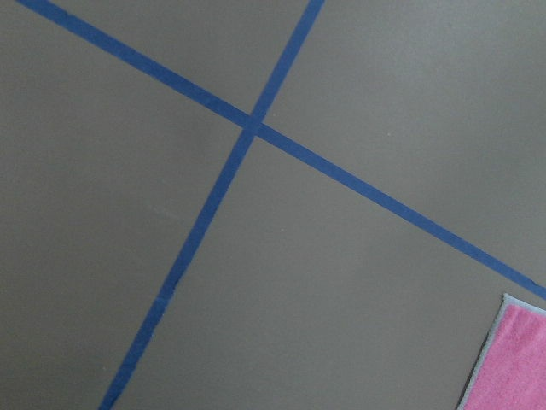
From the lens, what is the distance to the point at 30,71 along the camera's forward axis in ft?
0.79

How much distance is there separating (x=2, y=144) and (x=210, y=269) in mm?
152

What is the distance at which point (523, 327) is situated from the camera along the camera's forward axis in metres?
0.37

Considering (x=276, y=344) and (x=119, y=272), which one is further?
(x=276, y=344)

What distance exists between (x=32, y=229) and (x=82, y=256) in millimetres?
34

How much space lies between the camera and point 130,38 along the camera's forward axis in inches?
10.01

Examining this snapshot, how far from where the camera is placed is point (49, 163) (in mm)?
248

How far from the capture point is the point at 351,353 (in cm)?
32.2

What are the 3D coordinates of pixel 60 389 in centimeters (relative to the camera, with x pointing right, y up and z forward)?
(-14.1, -12.2, 26.3)

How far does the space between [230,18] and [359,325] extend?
0.823 feet

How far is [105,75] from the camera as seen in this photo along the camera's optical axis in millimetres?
252

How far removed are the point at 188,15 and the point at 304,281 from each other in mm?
205

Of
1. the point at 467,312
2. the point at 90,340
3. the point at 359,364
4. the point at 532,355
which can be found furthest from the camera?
the point at 532,355

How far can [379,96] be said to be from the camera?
30.7cm

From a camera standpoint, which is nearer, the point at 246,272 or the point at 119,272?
the point at 119,272

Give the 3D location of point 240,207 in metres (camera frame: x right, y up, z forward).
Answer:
(-0.024, -0.001, 0.285)

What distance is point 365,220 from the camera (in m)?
0.32

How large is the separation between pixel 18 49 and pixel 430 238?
32.5cm

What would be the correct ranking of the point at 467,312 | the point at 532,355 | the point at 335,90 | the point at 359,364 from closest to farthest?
the point at 335,90 < the point at 359,364 < the point at 467,312 < the point at 532,355

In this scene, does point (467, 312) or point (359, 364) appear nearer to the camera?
point (359, 364)

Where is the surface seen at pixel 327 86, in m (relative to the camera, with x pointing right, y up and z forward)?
(0.040, 0.089, 0.295)

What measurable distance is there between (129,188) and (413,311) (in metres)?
0.25

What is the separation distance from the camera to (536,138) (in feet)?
1.17
